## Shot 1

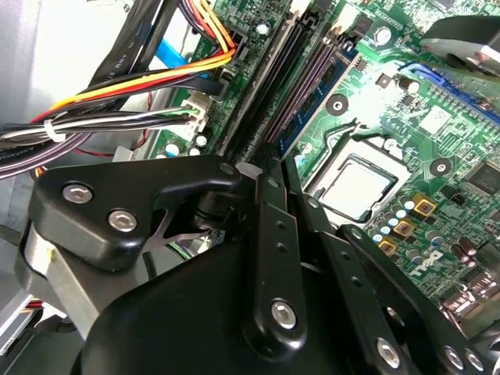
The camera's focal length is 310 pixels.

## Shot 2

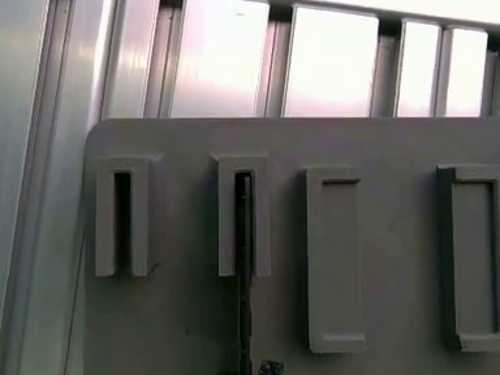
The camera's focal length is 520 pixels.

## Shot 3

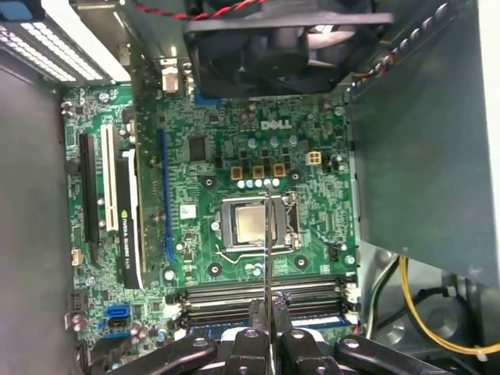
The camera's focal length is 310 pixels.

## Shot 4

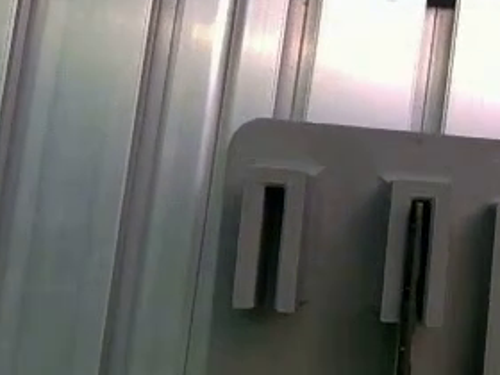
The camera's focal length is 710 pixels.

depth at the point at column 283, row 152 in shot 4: 7.7 inches.
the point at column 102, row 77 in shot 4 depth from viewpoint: 8.1 inches.
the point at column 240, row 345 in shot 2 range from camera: 6.5 inches.
